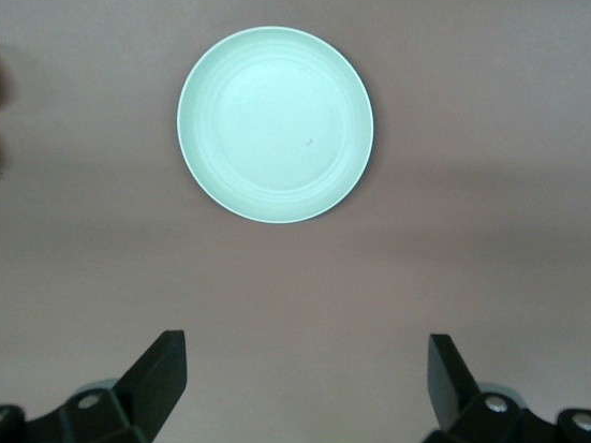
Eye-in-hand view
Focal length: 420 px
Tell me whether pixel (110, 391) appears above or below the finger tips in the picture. Below.
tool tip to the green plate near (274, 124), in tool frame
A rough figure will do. 6 centimeters left, 10 centimeters up, 35 centimeters forward.
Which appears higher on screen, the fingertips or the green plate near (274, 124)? The green plate near (274, 124).
